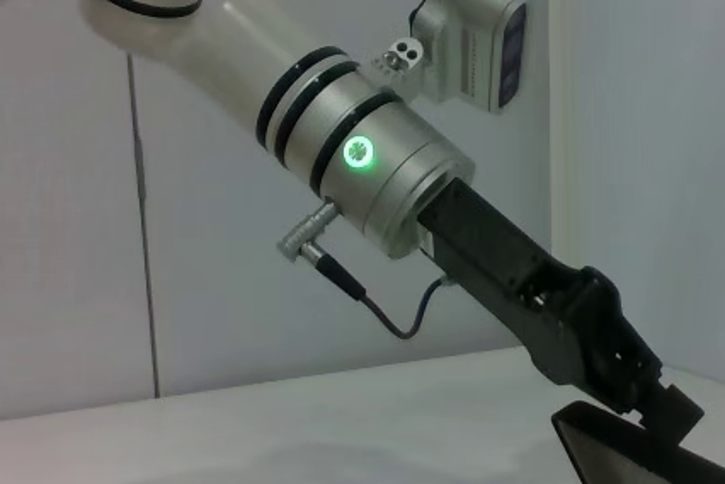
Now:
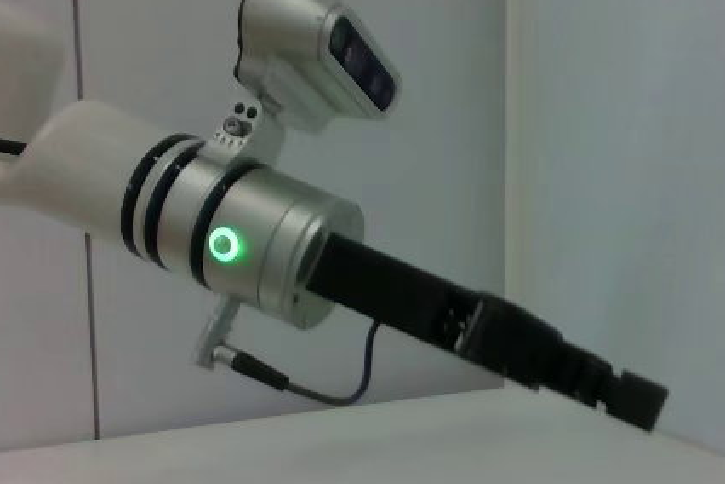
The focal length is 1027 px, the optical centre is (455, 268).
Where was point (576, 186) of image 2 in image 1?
[624, 136]
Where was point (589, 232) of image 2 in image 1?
[638, 182]
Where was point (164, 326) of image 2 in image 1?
[219, 284]
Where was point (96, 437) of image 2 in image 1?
[156, 395]
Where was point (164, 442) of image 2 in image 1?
[223, 397]
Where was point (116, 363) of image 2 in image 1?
[174, 321]
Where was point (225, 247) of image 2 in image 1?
moved
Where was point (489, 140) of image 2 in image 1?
[534, 93]
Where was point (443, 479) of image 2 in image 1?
[500, 428]
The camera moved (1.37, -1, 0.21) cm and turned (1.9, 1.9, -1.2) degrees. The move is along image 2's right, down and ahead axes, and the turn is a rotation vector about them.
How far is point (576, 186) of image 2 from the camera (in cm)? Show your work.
Match in image 1: (624, 136)
Lens distortion: small
Without the rotation = (624, 136) rotated by (-1.9, -1.9, 1.2) degrees = (591, 174)
Shift in x = 591 − 576 = 15 px
Pixels from centre = 591 − 455 = 136 px
Depth = (focal length × move right − pixels from centre × move ahead) / shift = (1027 × 1.37 − 136 × 0.21) / 15 = (1406.99 − 28.56) / 15 = 1378.43 / 15 = 91.9 cm
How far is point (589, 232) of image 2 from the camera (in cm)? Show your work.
Match in image 1: (638, 182)
Lens distortion: small
Without the rotation = (638, 182) rotated by (-1.9, -1.9, 1.2) degrees = (604, 220)
Shift in x = 604 − 589 = 15 px
Pixels from centre = 604 − 455 = 149 px
Depth = (focal length × move right − pixels from centre × move ahead) / shift = (1027 × 1.37 − 149 × 0.21) / 15 = (1406.99 − 31.29) / 15 = 1375.7 / 15 = 91.7 cm
